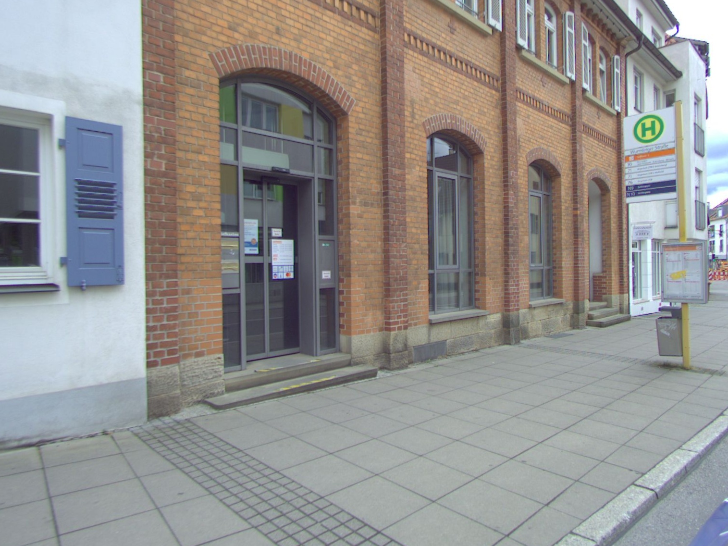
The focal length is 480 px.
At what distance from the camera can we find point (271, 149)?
6.45 m

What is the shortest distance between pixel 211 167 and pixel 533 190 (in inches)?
311

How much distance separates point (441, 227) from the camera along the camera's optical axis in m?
8.88

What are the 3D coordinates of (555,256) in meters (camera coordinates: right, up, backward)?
(4.58, 0.38, -11.48)

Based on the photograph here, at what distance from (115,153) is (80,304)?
49.6 inches

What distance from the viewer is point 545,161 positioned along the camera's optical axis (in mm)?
11108

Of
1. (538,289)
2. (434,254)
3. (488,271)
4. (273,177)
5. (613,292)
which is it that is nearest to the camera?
(273,177)

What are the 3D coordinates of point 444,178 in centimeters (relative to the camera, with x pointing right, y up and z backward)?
(151, 171, -892)

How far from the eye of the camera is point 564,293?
1138 centimetres

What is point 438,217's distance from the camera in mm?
8811

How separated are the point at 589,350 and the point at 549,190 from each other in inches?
167

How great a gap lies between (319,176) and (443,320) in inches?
122

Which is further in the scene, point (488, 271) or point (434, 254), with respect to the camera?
point (488, 271)

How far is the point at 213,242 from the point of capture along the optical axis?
5012 mm

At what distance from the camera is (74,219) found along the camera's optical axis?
12.6ft

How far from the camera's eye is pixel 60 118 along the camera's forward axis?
12.6ft

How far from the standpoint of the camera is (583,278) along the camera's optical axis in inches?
465

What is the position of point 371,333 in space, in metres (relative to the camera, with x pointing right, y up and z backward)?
(0.11, -0.82, -6.70)

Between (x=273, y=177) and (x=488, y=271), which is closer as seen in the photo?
(x=273, y=177)

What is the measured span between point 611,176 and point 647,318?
395 cm

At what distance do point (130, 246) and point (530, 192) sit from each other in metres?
8.73

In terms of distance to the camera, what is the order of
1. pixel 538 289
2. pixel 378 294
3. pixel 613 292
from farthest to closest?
pixel 613 292 → pixel 538 289 → pixel 378 294

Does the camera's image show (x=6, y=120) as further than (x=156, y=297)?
No
